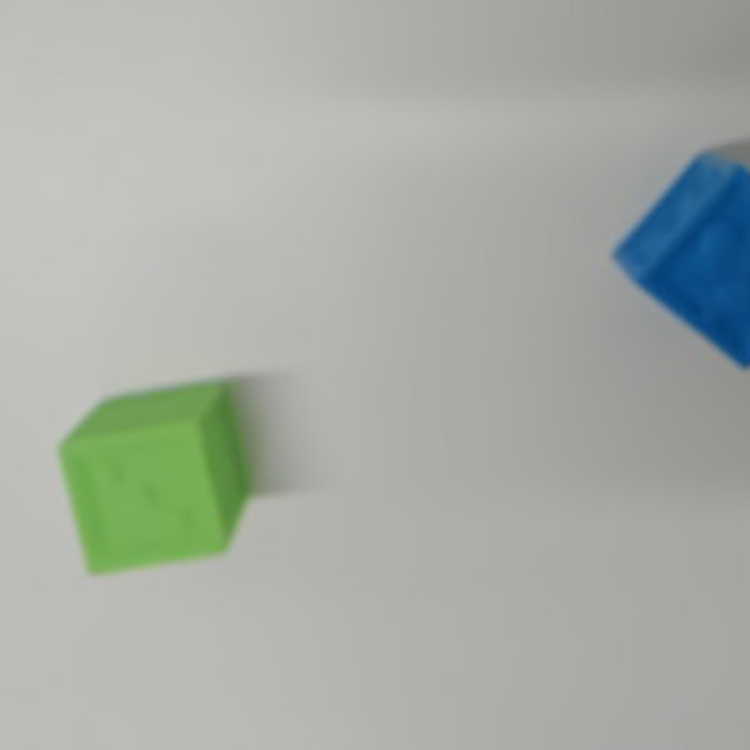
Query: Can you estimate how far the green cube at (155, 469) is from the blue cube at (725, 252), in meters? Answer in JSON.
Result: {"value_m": 0.225}
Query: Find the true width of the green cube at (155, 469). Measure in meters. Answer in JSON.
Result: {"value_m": 0.074}
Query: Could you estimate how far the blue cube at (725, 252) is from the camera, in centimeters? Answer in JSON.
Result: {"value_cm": 39.0}
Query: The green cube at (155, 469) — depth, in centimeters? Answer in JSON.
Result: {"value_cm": 41.3}
